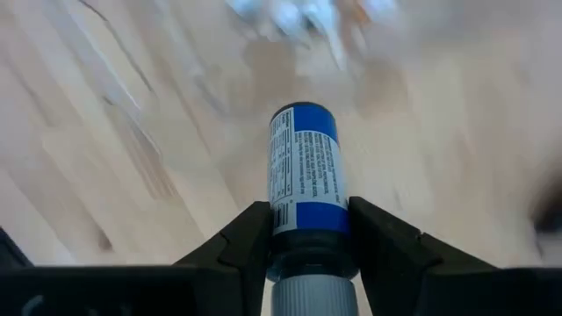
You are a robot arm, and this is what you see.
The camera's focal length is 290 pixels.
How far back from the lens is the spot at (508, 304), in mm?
Roughly 40 mm
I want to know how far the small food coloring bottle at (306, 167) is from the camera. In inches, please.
Roughly 4.1 in
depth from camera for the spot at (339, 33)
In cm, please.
Roughly 23.6 cm
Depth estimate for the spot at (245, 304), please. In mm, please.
Roughly 62 mm
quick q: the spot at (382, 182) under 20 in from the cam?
Yep
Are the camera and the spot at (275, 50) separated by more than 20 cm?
Yep
